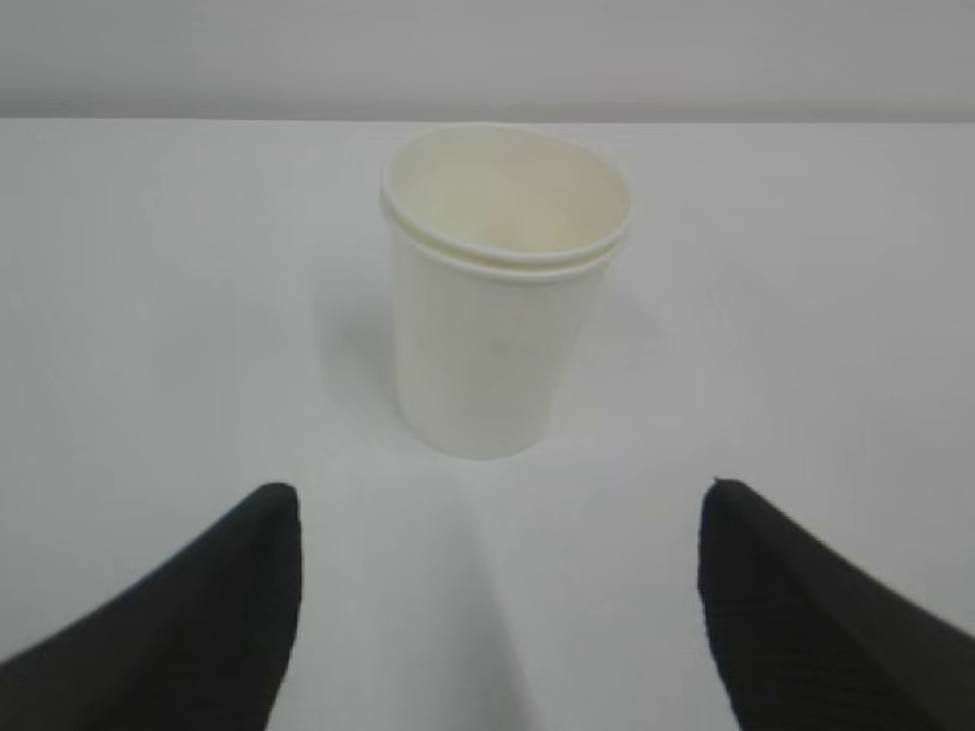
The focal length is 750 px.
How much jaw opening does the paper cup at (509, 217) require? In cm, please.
Something like 5.8 centimetres.
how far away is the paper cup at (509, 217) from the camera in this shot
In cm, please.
It's roughly 24.9 centimetres from the lens.
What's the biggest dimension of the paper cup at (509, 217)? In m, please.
It's about 0.107 metres long.
